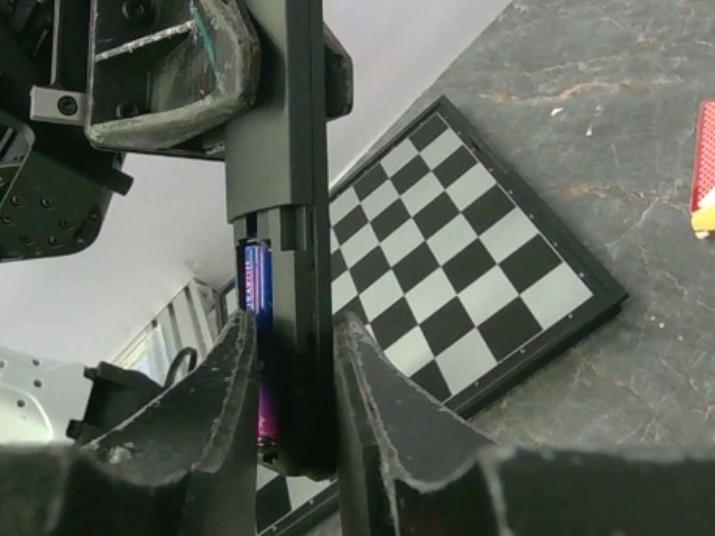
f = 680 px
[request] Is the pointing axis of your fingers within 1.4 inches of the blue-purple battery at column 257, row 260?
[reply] yep
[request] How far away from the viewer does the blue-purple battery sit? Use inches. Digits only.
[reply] 5.7
